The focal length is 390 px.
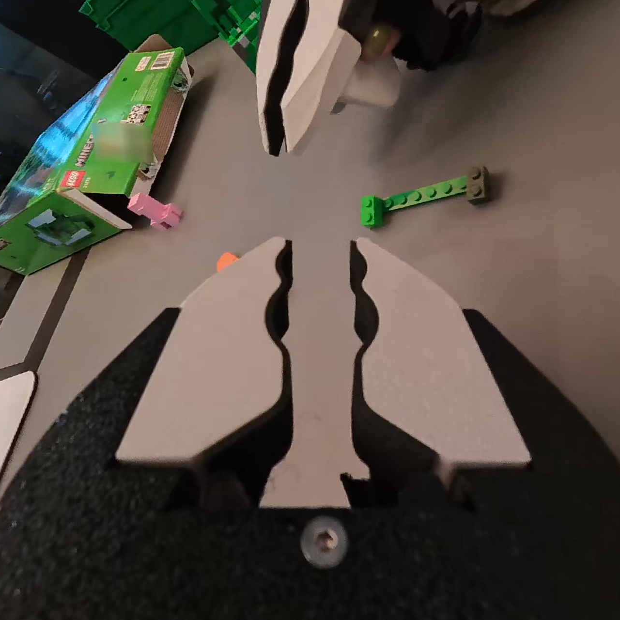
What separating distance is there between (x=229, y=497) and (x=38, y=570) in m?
0.02

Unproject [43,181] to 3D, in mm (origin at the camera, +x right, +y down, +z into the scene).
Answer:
(-289, -143, 421)

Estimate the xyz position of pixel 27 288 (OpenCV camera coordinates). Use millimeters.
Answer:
(-390, -35, 554)

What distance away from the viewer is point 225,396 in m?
0.08

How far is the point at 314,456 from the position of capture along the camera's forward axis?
18.6 centimetres

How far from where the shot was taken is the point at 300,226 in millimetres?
255

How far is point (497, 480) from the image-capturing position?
2.47 inches

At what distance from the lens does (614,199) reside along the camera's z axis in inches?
5.74

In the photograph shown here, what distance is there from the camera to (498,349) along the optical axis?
84 mm

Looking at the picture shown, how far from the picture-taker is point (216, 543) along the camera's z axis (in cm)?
5.3

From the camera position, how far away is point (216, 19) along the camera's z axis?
0.34m

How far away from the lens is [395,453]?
72 millimetres

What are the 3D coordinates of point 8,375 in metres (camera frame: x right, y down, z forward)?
(-0.335, 0.068, 0.457)
